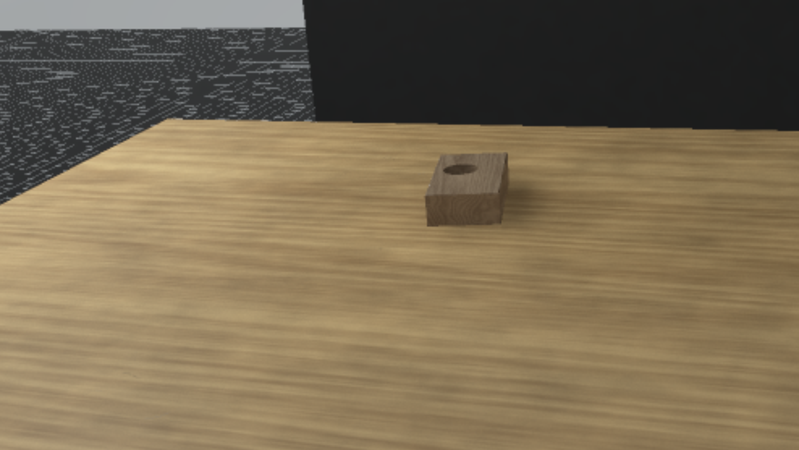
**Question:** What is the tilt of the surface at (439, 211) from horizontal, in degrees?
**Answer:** 90 deg.

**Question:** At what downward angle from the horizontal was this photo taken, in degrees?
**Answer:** 20 deg.

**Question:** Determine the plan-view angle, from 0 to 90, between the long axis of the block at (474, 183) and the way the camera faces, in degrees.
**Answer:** 10 deg.

